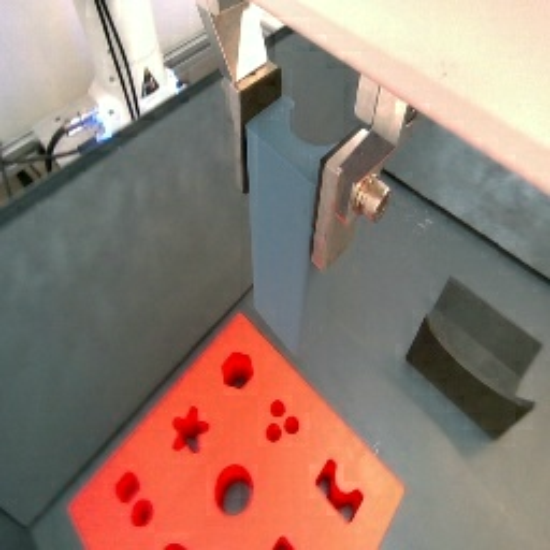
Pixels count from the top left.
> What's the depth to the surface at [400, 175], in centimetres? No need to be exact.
Approximately 60 centimetres.
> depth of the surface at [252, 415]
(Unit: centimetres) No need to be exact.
36 centimetres or so.
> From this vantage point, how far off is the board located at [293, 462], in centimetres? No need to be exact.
About 34 centimetres from the camera.
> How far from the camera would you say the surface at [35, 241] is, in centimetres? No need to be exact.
Depth: 36 centimetres.
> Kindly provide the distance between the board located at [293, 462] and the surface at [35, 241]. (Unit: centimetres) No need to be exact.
It's about 32 centimetres.
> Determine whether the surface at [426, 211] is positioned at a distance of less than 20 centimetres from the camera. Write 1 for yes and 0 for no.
0
